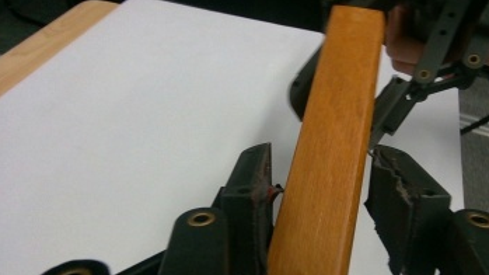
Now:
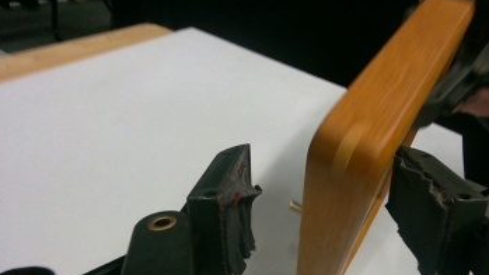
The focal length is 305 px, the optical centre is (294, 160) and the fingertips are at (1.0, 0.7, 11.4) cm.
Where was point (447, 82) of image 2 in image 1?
[383, 108]
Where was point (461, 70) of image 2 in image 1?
[399, 85]
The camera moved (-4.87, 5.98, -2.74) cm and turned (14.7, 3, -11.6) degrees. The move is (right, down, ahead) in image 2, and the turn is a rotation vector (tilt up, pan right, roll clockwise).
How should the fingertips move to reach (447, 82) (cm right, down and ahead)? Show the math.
Same point in image 1: (383, 108)
Lens distortion: small
Corrected for the turn = (383, 108) rotated by (-14.7, -3, 11.6) degrees = (366, 204)
Shift in y = 204 - 82 = 122 px
Pixels from centre = 204 - 160 = 44 px
Depth = (focal length · move down - pixels from centre · move ahead) / shift = (305 · 5.98 - 44 · (-2.74)) / 122 = (1823.9 - (-120.56)) / 122 = 1944.46 / 122 = 15.9 cm
Right of the camera = (x - centre x) · depth / focal length = (447 - 294) · 15.9 / 305 = 8.0 cm
Down from the camera = (y - centre y) · depth / focal length = (82 - 160) · 15.9 / 305 = -4.1 cm
Offset = (right, down, depth) - fingertips = (8.0, -4.1, 15.9) - (1.0, 0.7, 11.4) = (7.0, -4.8, 4.5) cm
Would the fingertips close on that exact spot? no
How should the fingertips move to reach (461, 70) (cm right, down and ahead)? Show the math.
Same point in image 1: (399, 85)
Lens distortion: small
Corrected for the turn = (399, 85) rotated by (-14.7, -3, 11.6) degrees = (384, 185)
Shift in y = 185 - 70 = 115 px
Pixels from centre = 185 - 160 = 25 px
Depth = (focal length · move down - pixels from centre · move ahead) / shift = (305 · 5.98 - 25 · (-2.74)) / 115 = (1823.9 - (-68.5)) / 115 = 1892.4 / 115 = 16.5 cm
Right of the camera = (x - centre x) · depth / focal length = (461 - 294) · 16.5 / 305 = 9.0 cm
Down from the camera = (y - centre y) · depth / focal length = (70 - 160) · 16.5 / 305 = -4.9 cm
Offset = (right, down, depth) - fingertips = (9.0, -4.9, 16.5) - (1.0, 0.7, 11.4) = (8.0, -5.6, 5.1) cm
Would the fingertips close on that exact spot? no
